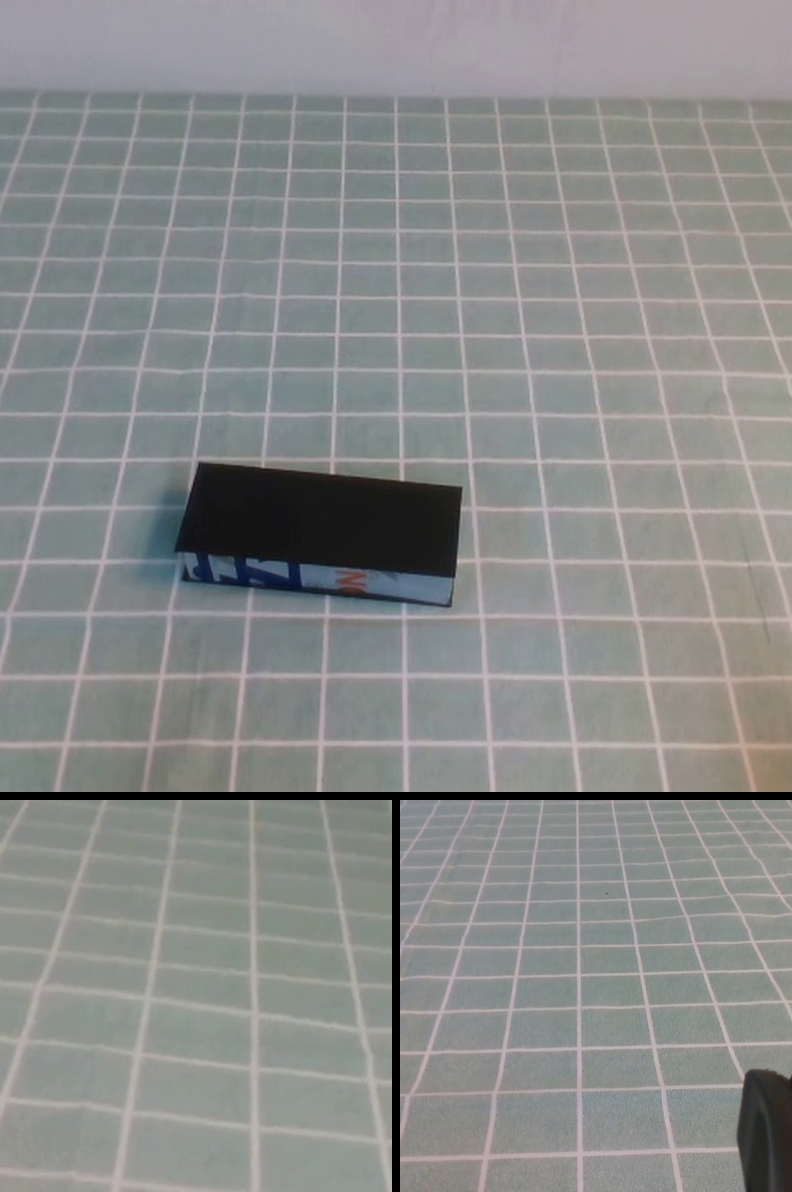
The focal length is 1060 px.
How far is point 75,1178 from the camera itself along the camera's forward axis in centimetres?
39.3

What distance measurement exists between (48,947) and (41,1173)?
0.590 ft

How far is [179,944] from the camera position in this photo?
56.6 cm

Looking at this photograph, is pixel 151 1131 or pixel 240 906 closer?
pixel 151 1131

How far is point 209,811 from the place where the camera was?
0.747 meters

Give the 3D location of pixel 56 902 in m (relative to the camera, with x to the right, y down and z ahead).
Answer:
(-0.078, -0.053, 0.595)

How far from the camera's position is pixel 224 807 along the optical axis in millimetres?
754

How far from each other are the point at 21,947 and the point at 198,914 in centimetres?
10.9

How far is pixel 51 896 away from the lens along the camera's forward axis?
1.965 ft

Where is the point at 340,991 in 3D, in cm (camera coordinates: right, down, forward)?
(7.3, -0.2, 53.8)

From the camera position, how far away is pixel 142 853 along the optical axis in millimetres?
668

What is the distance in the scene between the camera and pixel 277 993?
530mm

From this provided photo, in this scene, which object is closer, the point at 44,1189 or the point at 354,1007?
the point at 44,1189

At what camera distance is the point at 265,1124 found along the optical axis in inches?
17.06

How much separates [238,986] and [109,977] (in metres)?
0.065

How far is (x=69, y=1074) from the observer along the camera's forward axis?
0.450 m

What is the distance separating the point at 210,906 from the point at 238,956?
6.3cm

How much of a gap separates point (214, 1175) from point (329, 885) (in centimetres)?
30.0

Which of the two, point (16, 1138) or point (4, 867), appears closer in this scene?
point (16, 1138)

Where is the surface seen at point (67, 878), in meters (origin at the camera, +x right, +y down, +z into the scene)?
(-0.076, -0.070, 0.624)

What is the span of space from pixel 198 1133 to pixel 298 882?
26.8cm
